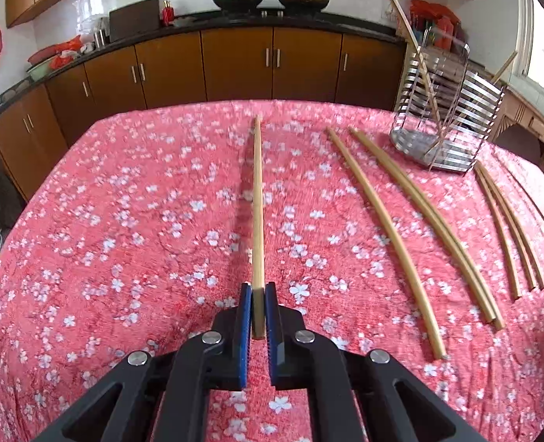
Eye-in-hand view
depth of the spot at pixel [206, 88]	1.18m
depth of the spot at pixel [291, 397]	0.10m
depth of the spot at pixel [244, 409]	0.09m
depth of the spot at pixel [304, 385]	0.06m
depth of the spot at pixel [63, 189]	0.19m
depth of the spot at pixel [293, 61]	1.10m
